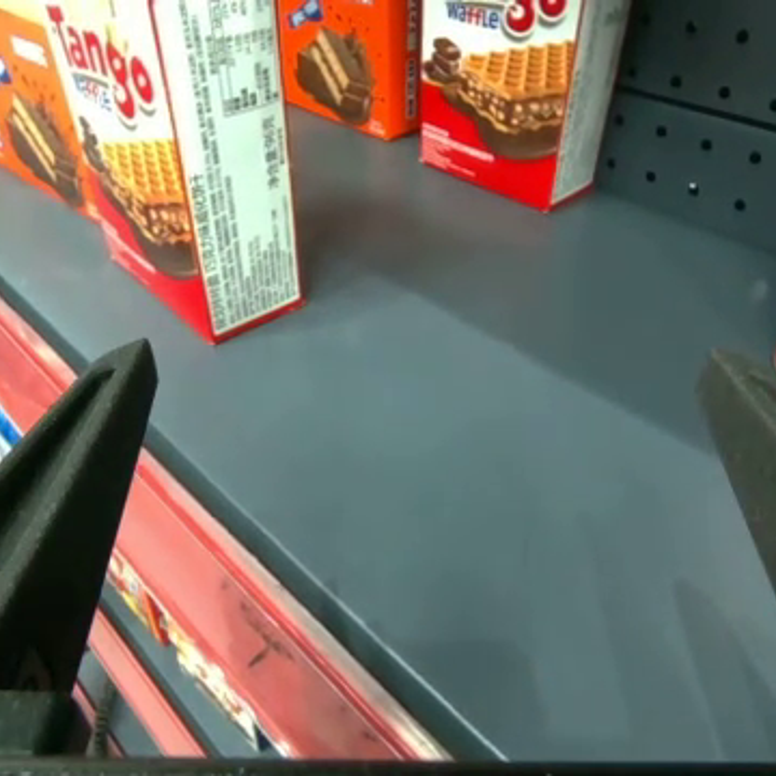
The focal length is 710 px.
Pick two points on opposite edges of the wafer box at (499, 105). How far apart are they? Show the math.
True span ≈ 10.9 cm
Edges: (421, 105), (608, 105)
Span in the image = 608 − 421 = 187 px
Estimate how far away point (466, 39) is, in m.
0.39
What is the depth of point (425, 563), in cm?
22.9
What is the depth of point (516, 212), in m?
0.41
